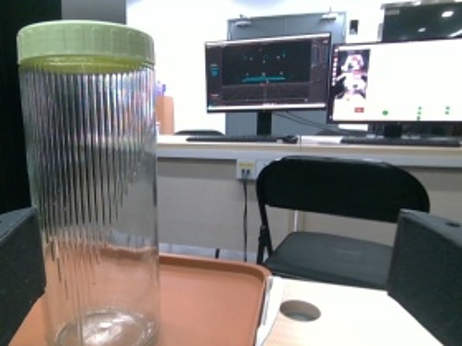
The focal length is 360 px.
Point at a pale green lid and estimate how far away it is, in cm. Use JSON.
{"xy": [57, 37], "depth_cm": 17.5}
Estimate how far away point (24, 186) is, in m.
1.606
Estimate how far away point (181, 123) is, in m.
4.582
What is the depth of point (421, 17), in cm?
364.1
